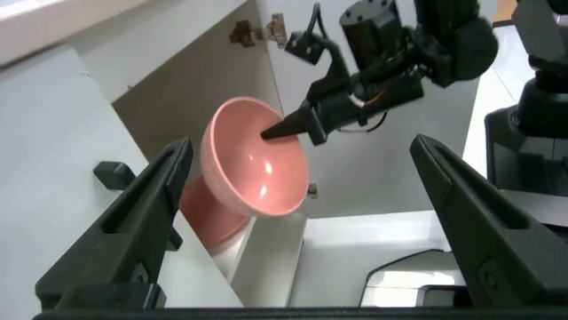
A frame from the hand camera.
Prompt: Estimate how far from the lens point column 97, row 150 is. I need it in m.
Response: 0.212 m.

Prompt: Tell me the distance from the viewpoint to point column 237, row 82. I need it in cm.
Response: 61.8 cm.

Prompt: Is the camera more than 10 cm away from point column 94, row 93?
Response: Yes.

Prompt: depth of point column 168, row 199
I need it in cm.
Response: 10.2 cm.

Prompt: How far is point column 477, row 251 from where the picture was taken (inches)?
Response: 3.4 in.

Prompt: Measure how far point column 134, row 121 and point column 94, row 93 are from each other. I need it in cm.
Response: 61.2 cm.

